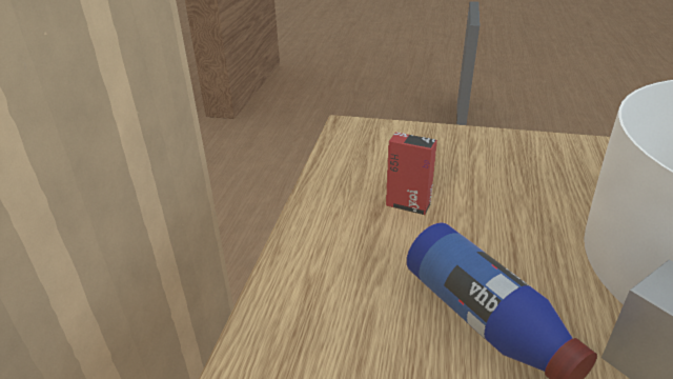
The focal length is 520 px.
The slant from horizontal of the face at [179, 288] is 90 deg.
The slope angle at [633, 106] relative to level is 90 deg.
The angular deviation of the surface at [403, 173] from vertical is 0 deg.
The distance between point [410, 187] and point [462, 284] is 13.4 cm.
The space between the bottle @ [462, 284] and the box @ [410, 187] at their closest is 6.0 cm.
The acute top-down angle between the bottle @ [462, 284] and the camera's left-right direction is 57 deg.
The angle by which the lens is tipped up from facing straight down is 56 deg.
